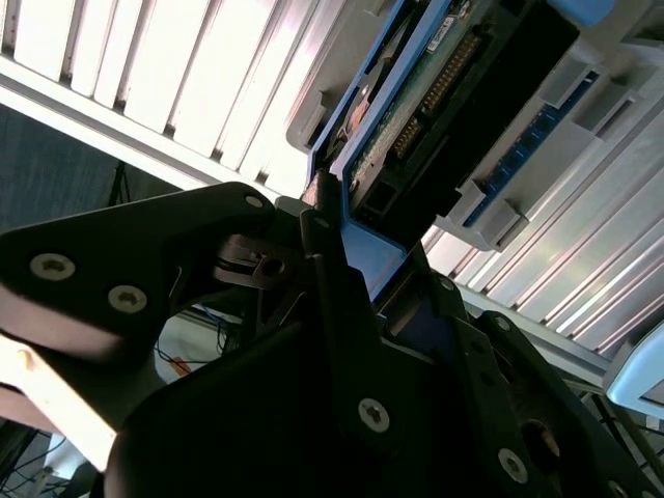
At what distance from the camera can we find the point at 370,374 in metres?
0.073

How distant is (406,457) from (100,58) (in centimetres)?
33.5

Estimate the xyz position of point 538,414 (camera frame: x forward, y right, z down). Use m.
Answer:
(0.099, 0.050, 0.041)

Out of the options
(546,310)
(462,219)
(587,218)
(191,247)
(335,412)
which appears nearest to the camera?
(335,412)

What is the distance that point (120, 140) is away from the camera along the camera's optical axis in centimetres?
32.6

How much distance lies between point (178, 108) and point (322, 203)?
9.30 inches

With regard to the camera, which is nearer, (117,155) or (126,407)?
(126,407)

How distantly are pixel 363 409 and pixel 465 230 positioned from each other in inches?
12.35

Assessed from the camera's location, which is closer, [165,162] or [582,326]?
[165,162]

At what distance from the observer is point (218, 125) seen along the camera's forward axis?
31.8 cm

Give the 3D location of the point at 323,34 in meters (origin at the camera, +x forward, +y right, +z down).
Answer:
(0.284, -0.005, -0.148)

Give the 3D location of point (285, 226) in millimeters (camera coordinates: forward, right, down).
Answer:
(115, -12, -6)

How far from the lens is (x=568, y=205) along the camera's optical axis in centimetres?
35.0

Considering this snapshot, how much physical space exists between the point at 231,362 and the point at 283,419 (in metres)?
0.013

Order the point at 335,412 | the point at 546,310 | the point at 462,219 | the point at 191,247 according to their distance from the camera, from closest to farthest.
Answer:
1. the point at 335,412
2. the point at 191,247
3. the point at 462,219
4. the point at 546,310

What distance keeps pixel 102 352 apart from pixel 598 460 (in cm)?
9.7

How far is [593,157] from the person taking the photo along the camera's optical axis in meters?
0.327

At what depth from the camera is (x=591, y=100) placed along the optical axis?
0.295 m

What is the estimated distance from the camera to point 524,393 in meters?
0.103

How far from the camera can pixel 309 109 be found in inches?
11.77

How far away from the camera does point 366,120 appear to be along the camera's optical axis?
15.6 cm

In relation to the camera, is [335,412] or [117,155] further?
[117,155]

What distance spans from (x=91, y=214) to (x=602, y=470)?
11.4cm
